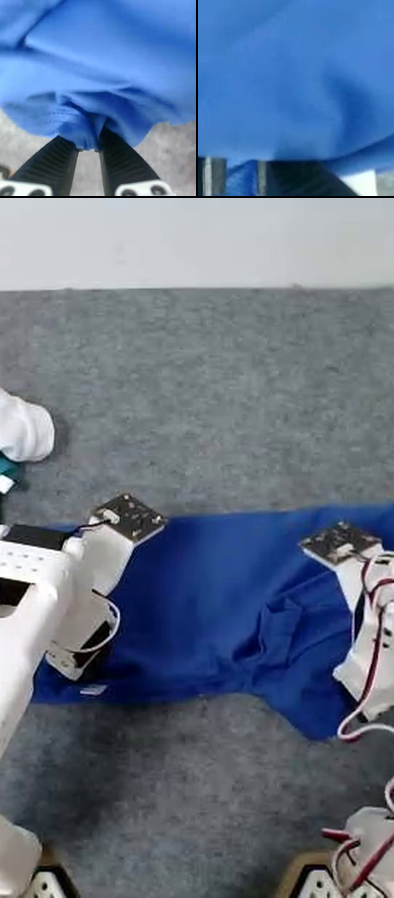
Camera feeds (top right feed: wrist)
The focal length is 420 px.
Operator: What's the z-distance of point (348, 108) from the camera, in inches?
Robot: approx. 4.5 inches
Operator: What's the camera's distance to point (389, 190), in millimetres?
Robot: approx. 139 millimetres
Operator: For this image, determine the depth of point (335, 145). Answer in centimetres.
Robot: approx. 11.6 centimetres
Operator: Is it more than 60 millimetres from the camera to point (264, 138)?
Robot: yes
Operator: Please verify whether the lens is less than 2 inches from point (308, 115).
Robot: no
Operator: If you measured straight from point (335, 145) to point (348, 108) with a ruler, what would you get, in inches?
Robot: approx. 0.4 inches
